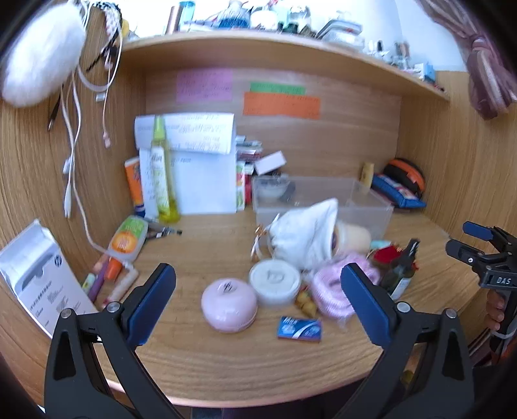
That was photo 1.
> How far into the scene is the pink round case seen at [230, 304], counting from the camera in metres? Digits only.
0.180
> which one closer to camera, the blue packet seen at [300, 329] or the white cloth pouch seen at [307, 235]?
blue packet
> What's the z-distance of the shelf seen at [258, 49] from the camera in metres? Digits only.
0.279
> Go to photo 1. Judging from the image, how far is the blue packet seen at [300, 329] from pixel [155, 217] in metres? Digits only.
0.352
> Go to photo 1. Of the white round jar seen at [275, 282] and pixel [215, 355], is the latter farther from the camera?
No.
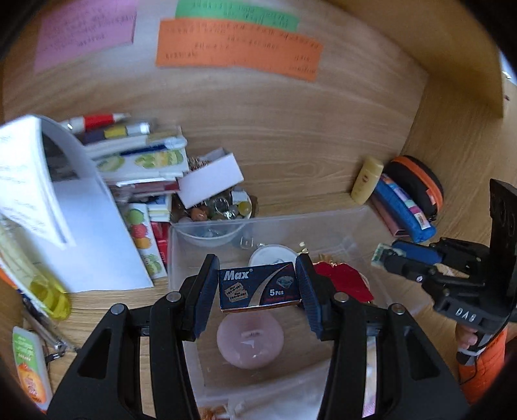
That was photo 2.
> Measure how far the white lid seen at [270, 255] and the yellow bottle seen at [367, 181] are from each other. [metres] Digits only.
0.267
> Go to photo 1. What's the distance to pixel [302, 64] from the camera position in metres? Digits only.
0.355
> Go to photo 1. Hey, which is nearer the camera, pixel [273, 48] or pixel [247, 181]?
pixel [273, 48]
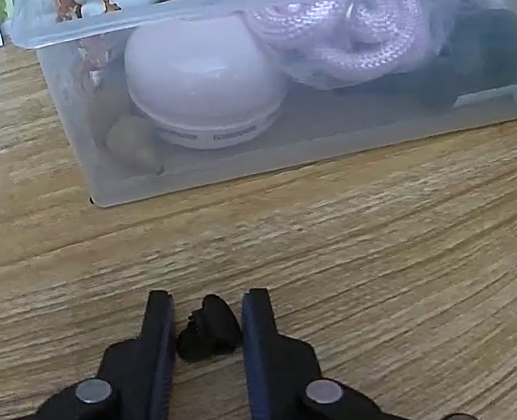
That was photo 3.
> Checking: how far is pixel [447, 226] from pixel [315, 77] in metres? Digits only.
0.075
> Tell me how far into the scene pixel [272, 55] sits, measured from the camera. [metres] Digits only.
0.116
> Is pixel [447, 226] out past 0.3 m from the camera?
No.
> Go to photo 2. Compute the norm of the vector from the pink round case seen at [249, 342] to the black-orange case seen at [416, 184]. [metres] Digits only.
0.405
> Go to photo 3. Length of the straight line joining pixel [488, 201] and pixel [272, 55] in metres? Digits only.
0.109
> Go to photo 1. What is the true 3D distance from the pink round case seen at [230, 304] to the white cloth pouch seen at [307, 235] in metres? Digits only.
0.138
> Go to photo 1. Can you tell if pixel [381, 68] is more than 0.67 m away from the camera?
No.
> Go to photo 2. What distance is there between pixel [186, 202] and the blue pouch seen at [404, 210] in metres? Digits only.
0.368
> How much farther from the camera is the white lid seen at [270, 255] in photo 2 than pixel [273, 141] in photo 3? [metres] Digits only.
0.073
